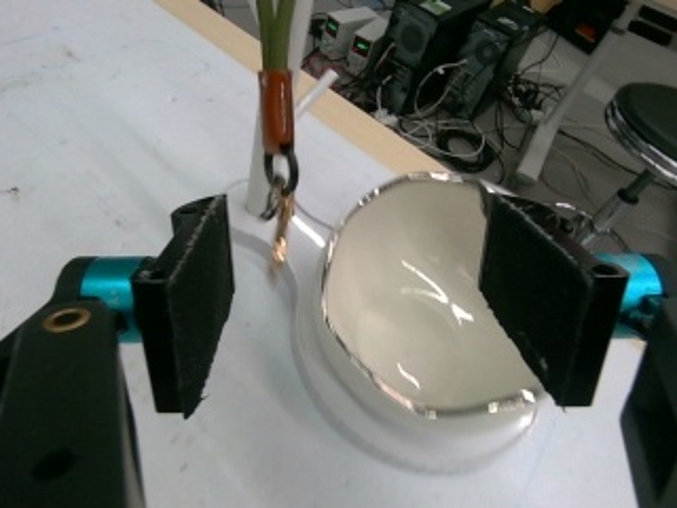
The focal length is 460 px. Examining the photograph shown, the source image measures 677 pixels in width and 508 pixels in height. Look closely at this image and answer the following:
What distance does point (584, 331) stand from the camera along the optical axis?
8.0 centimetres

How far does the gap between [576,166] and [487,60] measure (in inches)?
20.92

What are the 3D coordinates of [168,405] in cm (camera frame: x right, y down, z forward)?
(-3.0, 2.7, 8.1)

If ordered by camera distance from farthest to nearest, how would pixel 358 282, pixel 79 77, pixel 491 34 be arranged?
pixel 491 34 > pixel 79 77 > pixel 358 282

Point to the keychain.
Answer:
[280, 168]

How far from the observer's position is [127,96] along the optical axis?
0.393 m

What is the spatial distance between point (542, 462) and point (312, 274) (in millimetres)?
181

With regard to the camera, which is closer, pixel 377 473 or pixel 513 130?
pixel 377 473

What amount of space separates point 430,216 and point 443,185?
2.2cm

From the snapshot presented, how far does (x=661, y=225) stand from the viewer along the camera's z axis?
5.204ft

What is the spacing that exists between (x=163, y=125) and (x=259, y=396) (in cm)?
24.7

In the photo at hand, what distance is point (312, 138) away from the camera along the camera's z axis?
1.365 ft

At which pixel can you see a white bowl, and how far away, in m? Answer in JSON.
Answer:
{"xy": [417, 307], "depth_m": 0.299}

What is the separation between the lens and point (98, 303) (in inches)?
2.81

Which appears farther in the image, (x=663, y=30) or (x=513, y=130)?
(x=663, y=30)

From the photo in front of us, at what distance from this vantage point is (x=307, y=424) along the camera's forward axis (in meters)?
0.258

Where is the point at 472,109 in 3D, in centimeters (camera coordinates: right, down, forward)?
(48.4, -52.4, 167.8)

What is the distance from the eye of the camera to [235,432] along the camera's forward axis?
0.807ft

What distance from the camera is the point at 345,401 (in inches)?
10.17
